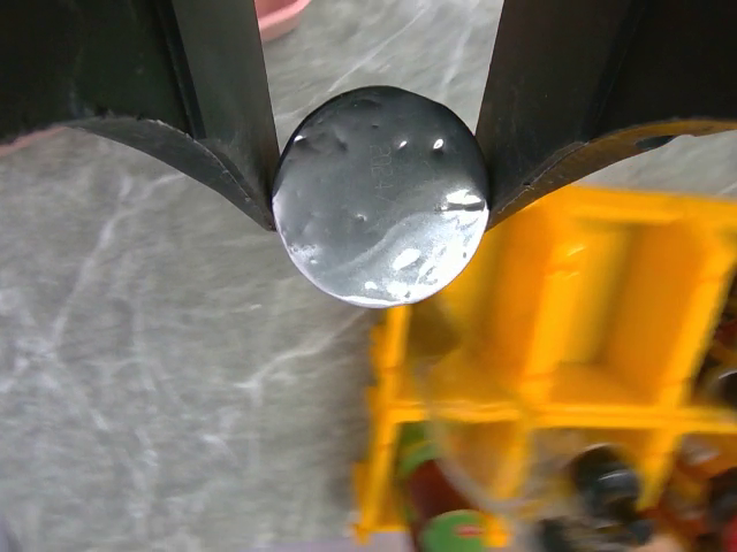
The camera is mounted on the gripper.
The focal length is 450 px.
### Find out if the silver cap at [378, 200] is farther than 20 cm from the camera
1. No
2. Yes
1.

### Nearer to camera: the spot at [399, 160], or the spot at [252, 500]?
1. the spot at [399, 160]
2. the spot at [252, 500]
1.

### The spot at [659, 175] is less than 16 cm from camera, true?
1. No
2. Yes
1.

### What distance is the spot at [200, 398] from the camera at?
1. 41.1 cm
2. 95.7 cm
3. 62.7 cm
1.

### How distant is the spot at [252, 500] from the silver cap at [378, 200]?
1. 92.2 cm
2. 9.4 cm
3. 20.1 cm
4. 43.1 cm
4.

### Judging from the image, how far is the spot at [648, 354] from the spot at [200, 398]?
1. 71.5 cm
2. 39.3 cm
2.

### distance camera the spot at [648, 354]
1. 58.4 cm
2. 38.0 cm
2.

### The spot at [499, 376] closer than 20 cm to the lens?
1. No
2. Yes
1.

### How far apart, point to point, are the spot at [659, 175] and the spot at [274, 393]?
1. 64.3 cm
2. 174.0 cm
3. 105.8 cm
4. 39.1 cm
4.

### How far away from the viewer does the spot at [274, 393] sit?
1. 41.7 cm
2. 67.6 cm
1.

